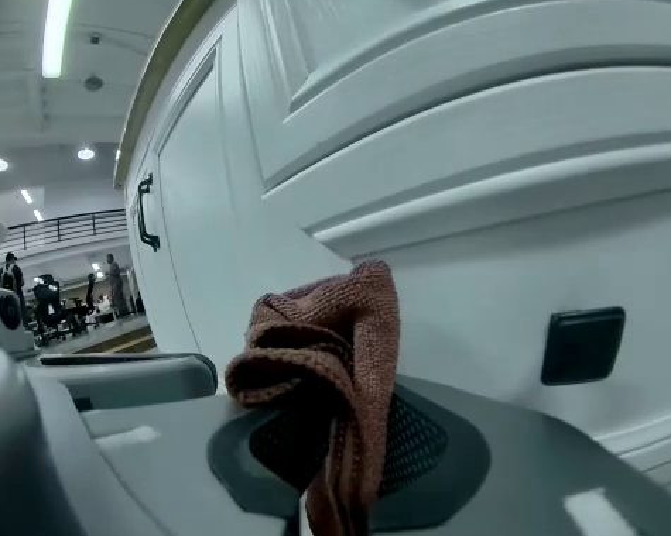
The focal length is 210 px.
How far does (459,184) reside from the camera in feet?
0.218

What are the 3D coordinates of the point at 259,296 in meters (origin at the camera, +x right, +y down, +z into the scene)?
(-0.056, 0.021, 0.153)

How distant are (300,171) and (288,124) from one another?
0.029m

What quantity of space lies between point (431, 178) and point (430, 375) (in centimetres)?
9.3

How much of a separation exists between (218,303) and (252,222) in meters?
0.110

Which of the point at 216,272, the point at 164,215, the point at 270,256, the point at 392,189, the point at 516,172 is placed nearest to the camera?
the point at 516,172

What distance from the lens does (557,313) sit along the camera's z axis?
5.7cm

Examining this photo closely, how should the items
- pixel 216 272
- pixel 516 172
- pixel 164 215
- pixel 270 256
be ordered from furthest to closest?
pixel 164 215 → pixel 216 272 → pixel 270 256 → pixel 516 172

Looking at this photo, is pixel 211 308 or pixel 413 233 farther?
pixel 211 308

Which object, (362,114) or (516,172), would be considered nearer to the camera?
(516,172)

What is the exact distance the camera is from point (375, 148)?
0.081m

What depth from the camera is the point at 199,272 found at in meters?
0.218

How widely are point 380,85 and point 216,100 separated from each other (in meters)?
0.164

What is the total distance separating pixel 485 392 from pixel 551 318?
48 millimetres

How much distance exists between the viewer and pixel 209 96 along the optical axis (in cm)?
16.1

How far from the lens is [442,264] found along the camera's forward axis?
8.1 centimetres

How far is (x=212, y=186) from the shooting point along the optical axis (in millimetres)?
171

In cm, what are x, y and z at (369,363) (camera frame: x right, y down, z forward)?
(1.2, 3.6, 7.6)

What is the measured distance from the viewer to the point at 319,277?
113 mm

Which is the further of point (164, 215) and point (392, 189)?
point (164, 215)

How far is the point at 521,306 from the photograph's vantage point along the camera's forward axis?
0.215 feet

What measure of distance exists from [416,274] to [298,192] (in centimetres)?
7.2

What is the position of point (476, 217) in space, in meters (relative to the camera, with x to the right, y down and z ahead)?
(0.052, -0.019, 0.068)
